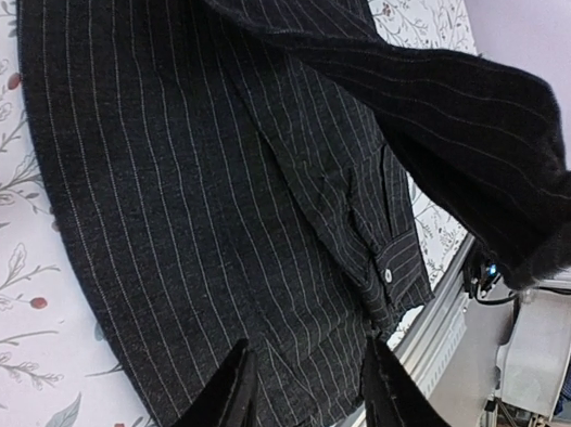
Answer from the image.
Lining up the fingers on the striped cloth near <184, 184> means moving them 64mm left and 2mm up.
